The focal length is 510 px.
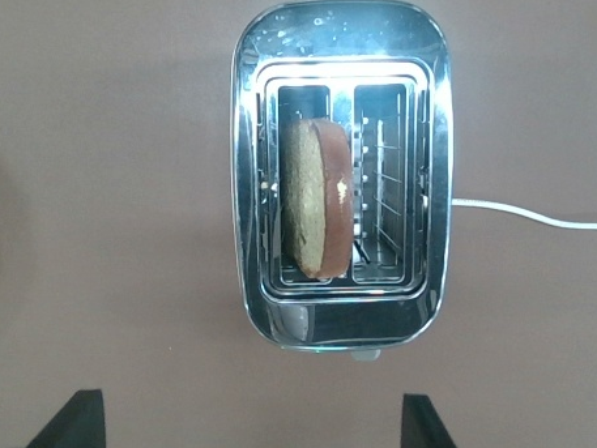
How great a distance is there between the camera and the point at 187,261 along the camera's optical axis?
54.8cm

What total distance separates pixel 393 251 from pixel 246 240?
12.0 centimetres

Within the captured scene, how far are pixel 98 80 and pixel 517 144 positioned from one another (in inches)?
17.36

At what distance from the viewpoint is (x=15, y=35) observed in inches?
19.88

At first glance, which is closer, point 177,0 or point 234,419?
point 177,0

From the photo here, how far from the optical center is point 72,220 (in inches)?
21.20

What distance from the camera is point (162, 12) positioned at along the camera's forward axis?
0.504 metres

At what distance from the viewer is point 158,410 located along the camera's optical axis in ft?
1.893

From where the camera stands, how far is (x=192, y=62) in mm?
513

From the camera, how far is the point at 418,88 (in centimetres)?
34.4

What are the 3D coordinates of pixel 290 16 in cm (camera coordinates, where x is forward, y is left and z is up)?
(33.6, 0.5, 13.9)

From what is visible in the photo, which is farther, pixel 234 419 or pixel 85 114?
pixel 234 419

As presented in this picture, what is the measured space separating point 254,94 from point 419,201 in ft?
0.458

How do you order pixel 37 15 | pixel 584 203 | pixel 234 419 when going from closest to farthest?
pixel 37 15
pixel 584 203
pixel 234 419

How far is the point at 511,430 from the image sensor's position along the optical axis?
23.16 inches

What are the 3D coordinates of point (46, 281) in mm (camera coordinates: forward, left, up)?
(550, 277, -63)

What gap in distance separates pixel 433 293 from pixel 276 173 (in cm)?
14.4
